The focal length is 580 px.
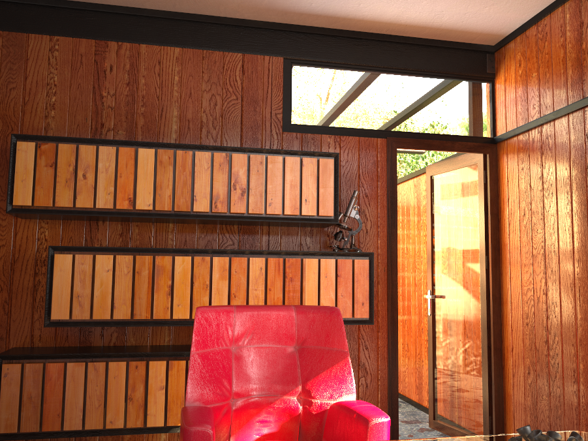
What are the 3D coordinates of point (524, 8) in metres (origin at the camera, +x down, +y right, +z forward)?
(-1.19, 1.29, 3.21)

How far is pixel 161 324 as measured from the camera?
290 cm

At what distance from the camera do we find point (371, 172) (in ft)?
11.5

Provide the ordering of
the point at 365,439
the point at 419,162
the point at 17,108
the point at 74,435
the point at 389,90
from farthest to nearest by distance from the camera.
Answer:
1. the point at 419,162
2. the point at 389,90
3. the point at 17,108
4. the point at 74,435
5. the point at 365,439

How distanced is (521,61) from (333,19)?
1157 millimetres

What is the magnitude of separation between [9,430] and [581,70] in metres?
3.27

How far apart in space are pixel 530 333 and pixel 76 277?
2467mm

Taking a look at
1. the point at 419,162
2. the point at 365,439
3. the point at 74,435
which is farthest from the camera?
the point at 419,162

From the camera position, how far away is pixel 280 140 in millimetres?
3412

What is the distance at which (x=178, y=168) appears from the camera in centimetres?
297

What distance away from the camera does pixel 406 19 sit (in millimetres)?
3369

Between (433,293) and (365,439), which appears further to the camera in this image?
(433,293)

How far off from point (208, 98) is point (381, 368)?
1875 millimetres

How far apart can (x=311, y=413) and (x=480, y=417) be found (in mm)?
1976

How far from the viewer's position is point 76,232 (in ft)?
10.3

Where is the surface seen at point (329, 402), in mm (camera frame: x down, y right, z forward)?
(654, 127, 2080)

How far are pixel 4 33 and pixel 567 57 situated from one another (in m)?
3.02

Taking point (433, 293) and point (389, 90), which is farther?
point (433, 293)

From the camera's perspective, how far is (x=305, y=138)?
11.3ft

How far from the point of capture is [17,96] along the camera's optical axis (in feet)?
10.3

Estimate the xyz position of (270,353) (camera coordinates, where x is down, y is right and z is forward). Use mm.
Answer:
(511, -90, 2236)

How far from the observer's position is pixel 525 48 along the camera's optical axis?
340 cm

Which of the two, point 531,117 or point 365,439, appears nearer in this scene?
point 365,439
